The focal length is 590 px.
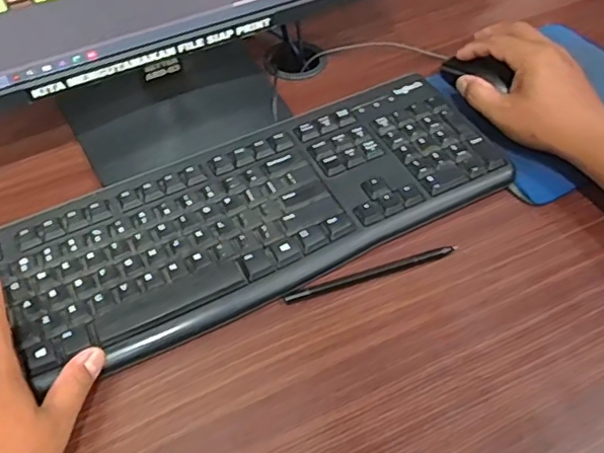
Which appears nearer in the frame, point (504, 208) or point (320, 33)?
point (504, 208)

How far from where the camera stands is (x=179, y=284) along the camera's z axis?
430mm

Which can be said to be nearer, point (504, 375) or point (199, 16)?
point (504, 375)

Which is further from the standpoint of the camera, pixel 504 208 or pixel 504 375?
pixel 504 208

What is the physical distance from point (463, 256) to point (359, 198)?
0.092m

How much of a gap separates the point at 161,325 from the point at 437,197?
0.239m

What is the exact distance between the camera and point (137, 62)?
0.488 meters

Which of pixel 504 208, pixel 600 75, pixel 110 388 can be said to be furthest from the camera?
pixel 600 75

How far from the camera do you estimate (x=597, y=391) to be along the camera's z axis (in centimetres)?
40.7

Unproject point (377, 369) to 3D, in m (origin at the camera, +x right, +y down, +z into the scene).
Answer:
(0.051, 0.097, 0.413)

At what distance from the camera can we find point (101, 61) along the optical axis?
0.472 metres

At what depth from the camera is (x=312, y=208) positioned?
1.544 ft

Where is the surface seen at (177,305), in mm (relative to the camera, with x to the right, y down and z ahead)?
(-90, 56, 422)

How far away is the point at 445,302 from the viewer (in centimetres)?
44.2

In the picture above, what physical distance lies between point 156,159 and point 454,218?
0.851ft

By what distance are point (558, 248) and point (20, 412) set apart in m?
0.395

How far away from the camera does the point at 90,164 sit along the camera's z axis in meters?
0.522

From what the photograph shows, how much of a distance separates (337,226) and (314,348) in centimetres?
9.6

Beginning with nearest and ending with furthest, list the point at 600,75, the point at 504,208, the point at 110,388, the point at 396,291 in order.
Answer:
the point at 110,388 → the point at 396,291 → the point at 504,208 → the point at 600,75

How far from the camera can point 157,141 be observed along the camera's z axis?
0.528 meters

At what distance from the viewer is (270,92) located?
557 mm

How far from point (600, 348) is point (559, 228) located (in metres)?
0.101

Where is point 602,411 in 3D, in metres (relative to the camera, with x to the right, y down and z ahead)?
(0.193, 0.119, 0.400)
